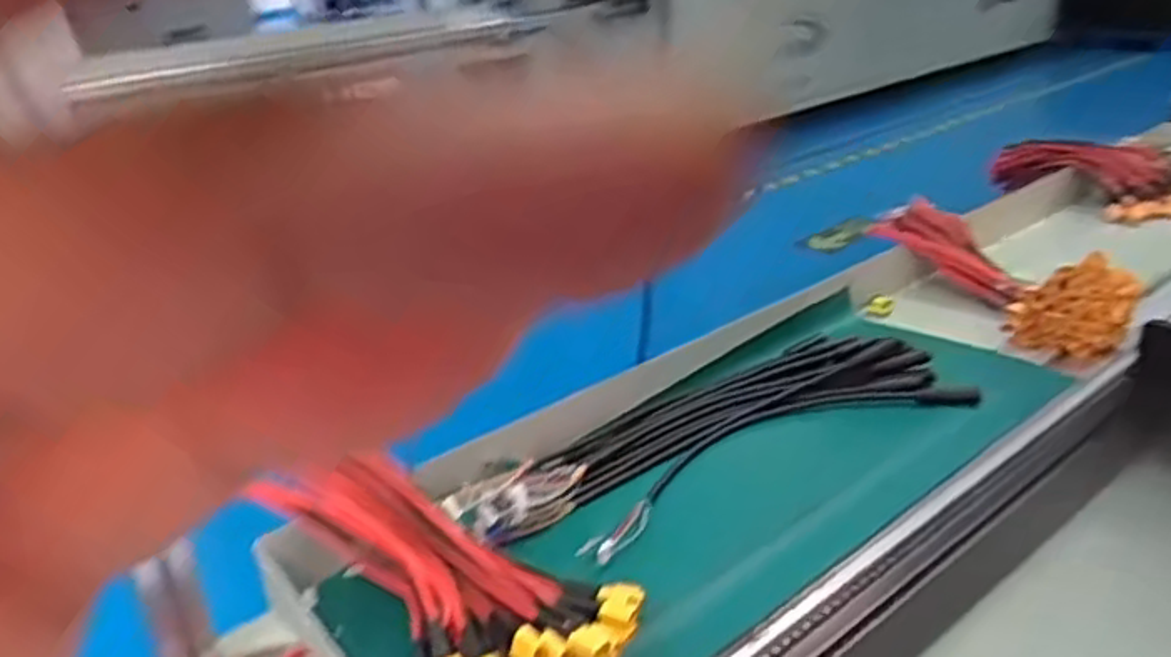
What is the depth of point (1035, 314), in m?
0.892
